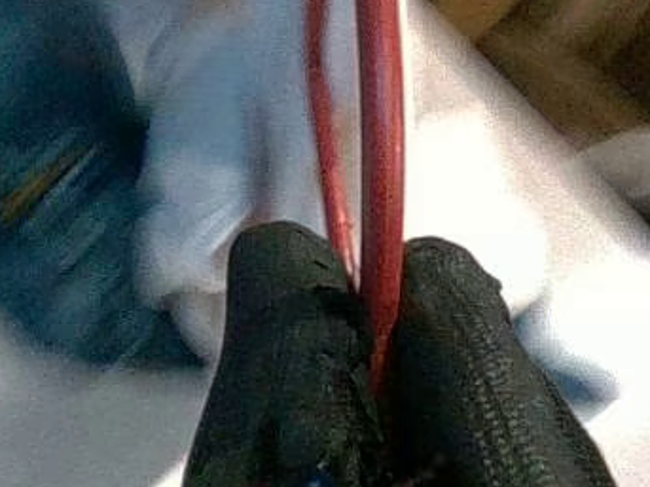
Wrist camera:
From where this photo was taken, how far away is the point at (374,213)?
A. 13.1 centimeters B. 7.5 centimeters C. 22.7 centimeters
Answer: B
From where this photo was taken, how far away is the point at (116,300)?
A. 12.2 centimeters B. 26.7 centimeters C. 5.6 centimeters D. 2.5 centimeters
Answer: B
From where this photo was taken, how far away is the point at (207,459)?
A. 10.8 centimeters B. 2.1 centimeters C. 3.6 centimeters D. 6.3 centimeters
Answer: D
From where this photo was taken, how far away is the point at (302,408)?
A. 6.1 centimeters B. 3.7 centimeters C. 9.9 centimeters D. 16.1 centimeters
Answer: A
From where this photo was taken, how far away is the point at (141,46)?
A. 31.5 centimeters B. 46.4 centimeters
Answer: A
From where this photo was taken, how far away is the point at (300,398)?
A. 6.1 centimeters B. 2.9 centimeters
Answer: A
